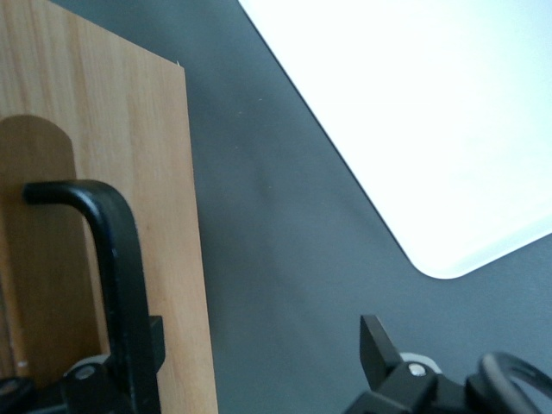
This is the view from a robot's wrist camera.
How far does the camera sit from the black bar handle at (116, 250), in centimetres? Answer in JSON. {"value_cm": 9.7}
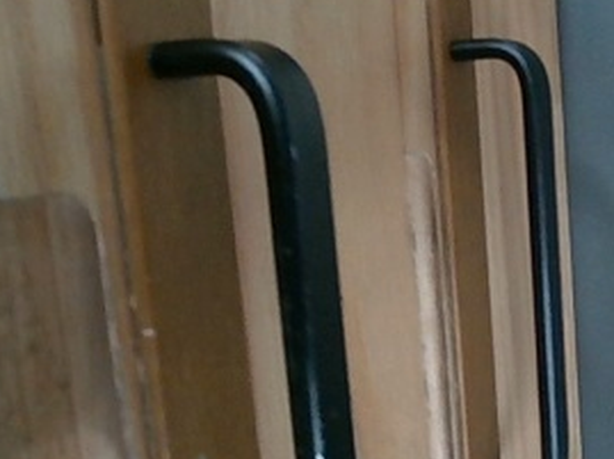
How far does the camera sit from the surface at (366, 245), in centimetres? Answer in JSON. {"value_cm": 25.6}
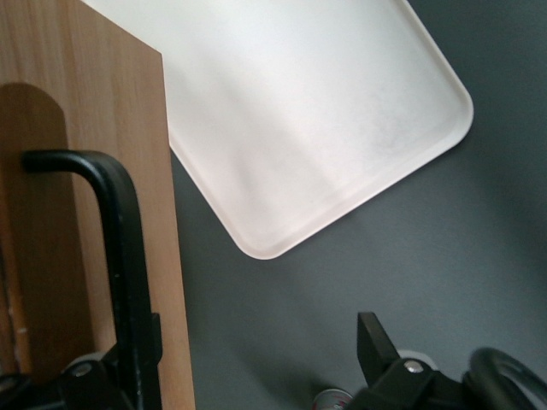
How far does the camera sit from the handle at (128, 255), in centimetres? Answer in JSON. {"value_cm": 10.0}
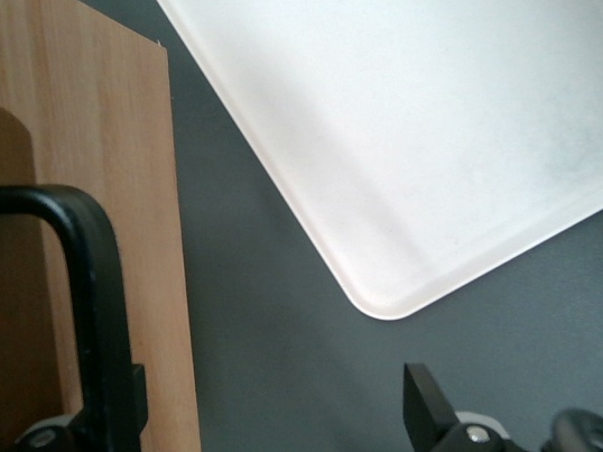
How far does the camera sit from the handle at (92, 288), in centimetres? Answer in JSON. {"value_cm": 9.8}
